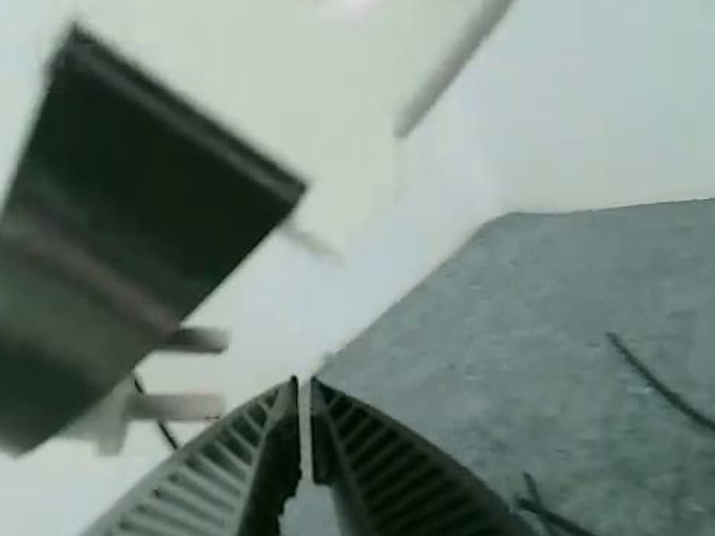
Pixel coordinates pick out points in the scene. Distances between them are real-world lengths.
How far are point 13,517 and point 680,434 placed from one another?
0.45 meters

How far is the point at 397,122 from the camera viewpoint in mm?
63

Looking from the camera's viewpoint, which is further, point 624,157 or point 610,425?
point 624,157

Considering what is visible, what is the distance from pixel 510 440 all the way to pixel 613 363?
0.324 feet

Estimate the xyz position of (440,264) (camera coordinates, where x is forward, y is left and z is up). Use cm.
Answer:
(78.1, -9.8, 0.4)

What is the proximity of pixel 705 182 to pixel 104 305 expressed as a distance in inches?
27.00

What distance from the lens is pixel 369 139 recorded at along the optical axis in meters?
0.06

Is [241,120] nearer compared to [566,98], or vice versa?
[241,120]

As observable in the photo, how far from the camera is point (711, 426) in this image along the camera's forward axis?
37.9cm

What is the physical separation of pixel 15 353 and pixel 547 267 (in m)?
0.62

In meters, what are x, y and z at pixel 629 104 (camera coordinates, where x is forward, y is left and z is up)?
(0.658, -0.270, 0.162)

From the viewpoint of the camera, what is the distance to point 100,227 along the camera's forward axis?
0.06 meters

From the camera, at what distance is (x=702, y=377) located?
1.384ft

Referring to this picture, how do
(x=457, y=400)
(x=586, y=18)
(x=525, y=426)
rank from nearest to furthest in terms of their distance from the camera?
1. (x=525, y=426)
2. (x=457, y=400)
3. (x=586, y=18)

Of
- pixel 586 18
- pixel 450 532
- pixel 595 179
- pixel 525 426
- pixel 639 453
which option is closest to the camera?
pixel 450 532

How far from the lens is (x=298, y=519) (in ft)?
1.49

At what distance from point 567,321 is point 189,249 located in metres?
0.52

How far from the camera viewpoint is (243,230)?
64 millimetres

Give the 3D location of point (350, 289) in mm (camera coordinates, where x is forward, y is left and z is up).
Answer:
(690, 7, -22)

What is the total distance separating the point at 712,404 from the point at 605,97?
37.8 cm

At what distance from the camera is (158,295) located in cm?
7.0

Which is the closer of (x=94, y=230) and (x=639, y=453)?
(x=94, y=230)

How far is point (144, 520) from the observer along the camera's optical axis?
0.09 meters
